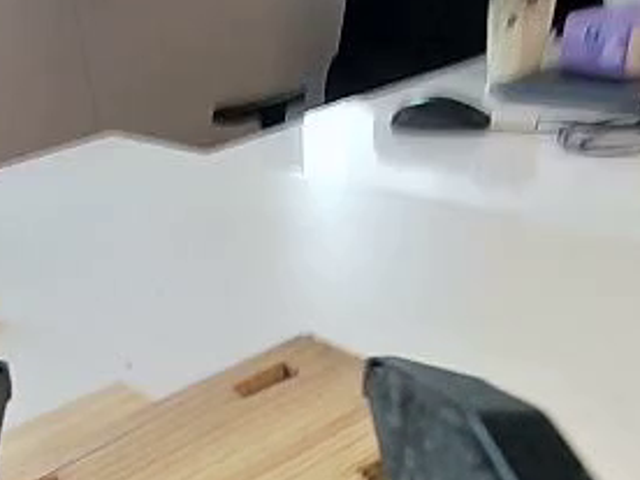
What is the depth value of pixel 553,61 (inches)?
40.8 in

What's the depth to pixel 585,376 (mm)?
382 mm

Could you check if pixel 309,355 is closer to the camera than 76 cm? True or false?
True

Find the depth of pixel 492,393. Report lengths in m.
0.082 m

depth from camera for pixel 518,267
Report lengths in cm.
50.4 cm

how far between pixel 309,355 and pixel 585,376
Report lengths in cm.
14.1 cm

